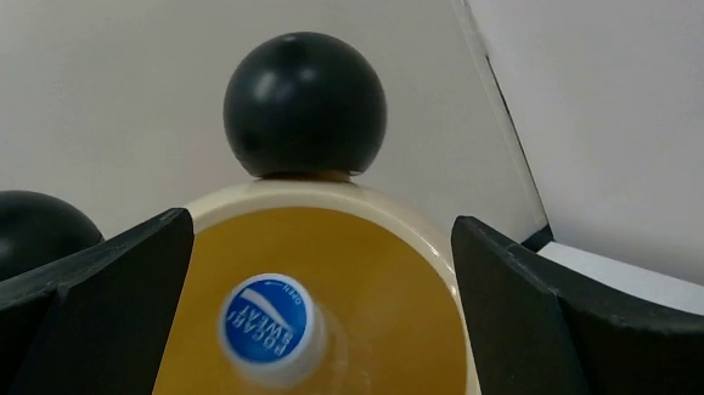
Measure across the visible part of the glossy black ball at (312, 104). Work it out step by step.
True size: about 7.0 cm
Edges: (224, 106), (385, 103)
Size in the image = sqrt((385 - 224)^2 + (106 - 103)^2) = 161 px
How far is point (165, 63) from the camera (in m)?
0.456
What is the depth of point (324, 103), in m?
0.189
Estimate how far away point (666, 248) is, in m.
0.509
